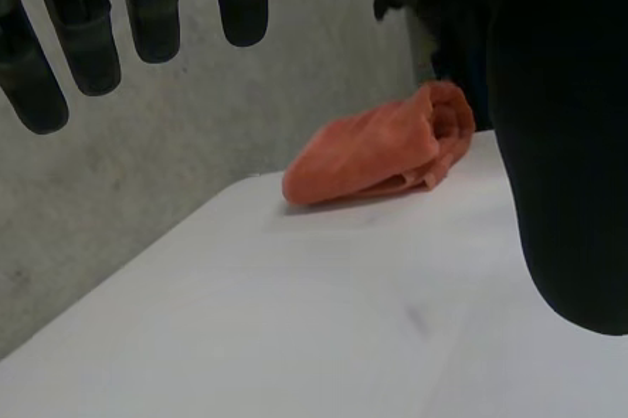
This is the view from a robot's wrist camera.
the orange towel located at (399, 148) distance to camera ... 0.605 m
